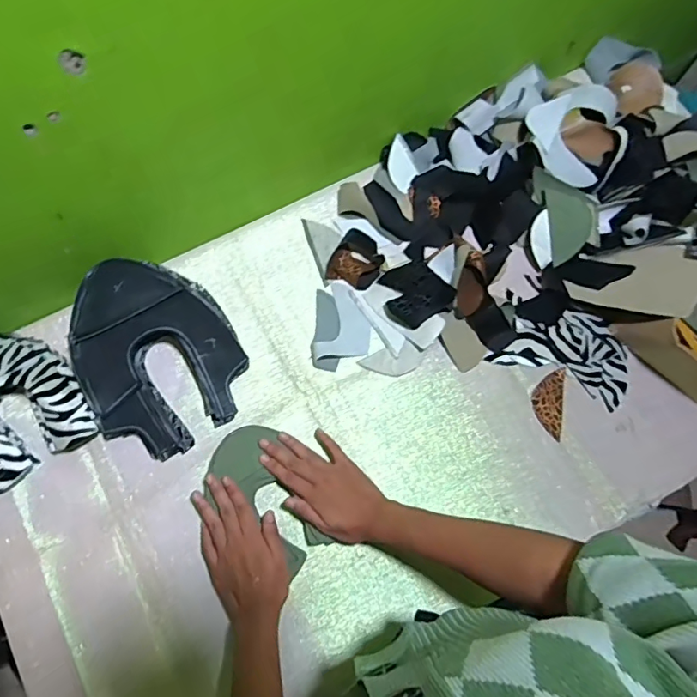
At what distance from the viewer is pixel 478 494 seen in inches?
26.29

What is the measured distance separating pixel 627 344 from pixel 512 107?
1.267 ft

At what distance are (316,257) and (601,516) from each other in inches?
20.08

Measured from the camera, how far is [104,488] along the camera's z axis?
0.64m

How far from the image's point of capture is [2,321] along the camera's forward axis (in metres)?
0.67

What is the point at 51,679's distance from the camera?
567 mm

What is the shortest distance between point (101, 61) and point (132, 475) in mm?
468

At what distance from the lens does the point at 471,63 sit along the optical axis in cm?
74.2

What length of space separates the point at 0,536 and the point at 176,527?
0.667ft

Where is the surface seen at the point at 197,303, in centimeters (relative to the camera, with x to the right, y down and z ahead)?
(-19.3, -5.8, 64.7)

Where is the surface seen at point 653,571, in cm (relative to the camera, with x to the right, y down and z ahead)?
(18.5, 13.5, 32.5)

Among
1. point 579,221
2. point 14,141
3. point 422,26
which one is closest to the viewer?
point 14,141

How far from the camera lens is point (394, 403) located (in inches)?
27.21

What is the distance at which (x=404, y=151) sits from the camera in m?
0.77

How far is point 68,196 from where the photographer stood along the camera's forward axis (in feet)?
1.77

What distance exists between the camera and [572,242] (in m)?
0.72

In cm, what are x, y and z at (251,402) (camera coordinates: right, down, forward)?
(-12.9, 7.0, 67.4)

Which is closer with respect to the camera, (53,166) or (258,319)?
(53,166)

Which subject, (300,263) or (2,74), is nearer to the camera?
(2,74)

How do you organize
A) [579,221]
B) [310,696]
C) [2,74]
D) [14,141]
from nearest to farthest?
[2,74], [14,141], [310,696], [579,221]

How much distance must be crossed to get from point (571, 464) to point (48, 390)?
2.190 ft

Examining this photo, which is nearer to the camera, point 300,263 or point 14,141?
point 14,141

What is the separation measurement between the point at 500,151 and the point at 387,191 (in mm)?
188
